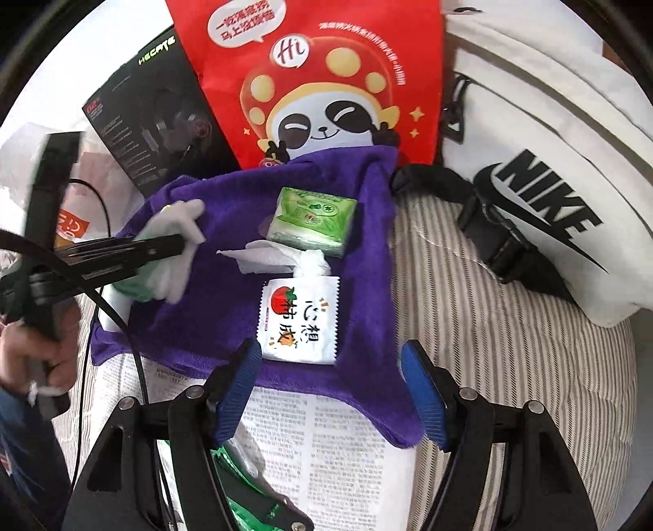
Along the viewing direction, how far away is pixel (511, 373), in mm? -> Maybe 143mm.
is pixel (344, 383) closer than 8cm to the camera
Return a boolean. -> false
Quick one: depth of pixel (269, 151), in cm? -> Close to 23.9cm.
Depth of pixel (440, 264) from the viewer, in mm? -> Roughly 201mm.
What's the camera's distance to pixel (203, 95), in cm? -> Looks like 18.5cm.
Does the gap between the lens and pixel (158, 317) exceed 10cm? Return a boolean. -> true
